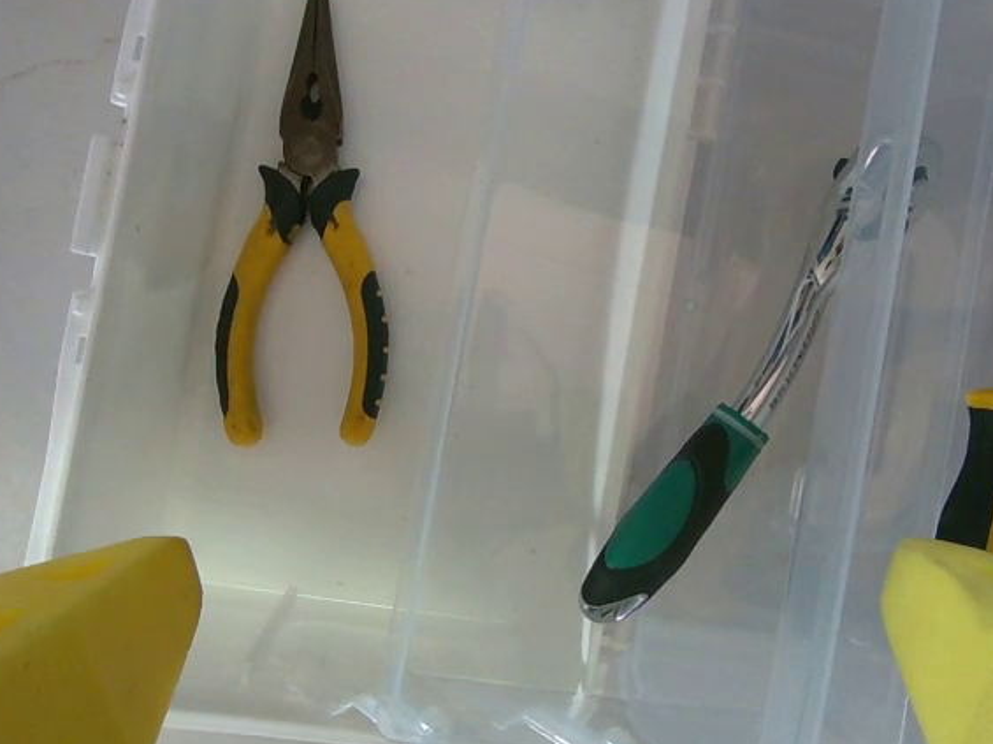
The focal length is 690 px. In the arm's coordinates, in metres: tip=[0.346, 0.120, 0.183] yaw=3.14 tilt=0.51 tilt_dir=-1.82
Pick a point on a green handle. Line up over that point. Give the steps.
Green handle: pixel (654, 537)
Spot straight below the gripper: (482, 428)
Offset right in the picture ≈ 0.039 m
Offset up in the picture ≈ -0.017 m
Picture right, in the arm's axes = (cos(yaw), sin(yaw)) = (cos(3.14), sin(3.14)) = (-1.000, 0.002)
Picture up, in the arm's axes = (-sin(yaw), cos(yaw)) = (-0.002, -1.000)
Move = offset right × picture right + offset up × picture up = 0.039 × (-1.000, 0.002) + (-0.017) × (-0.002, -1.000) = (-0.039, 0.017) m
Target = tip + move = (0.346, 0.120) + (-0.039, 0.017) = (0.307, 0.137) m
Length of the move = √((-0.039)² + 0.017²) = 0.043 m
Lined up already (within 0.02 m)? 0.043 ≥ 0.02, so no
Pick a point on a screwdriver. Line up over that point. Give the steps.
Screwdriver: pixel (986, 512)
Spot straight below the gripper: (482, 428)
Offset right in the picture ≈ 0.104 m
Offset up in the picture ≈ -0.005 m
Picture right, in the arm's axes = (cos(yaw), sin(yaw)) = (cos(3.14), sin(3.14)) = (-1.000, 0.002)
Picture up, in the arm's axes = (-sin(yaw), cos(yaw)) = (-0.002, -1.000)
Move = offset right × picture right + offset up × picture up = 0.104 × (-1.000, 0.002) + (-0.005) × (-0.002, -1.000) = (-0.104, 0.005) m
Target = tip + move = (0.346, 0.120) + (-0.104, 0.005) = (0.242, 0.125) m
Length of the move = √((-0.104)² + 0.005²) = 0.104 m
Lined up already (within 0.02 m)? 0.104 ≥ 0.02, so no
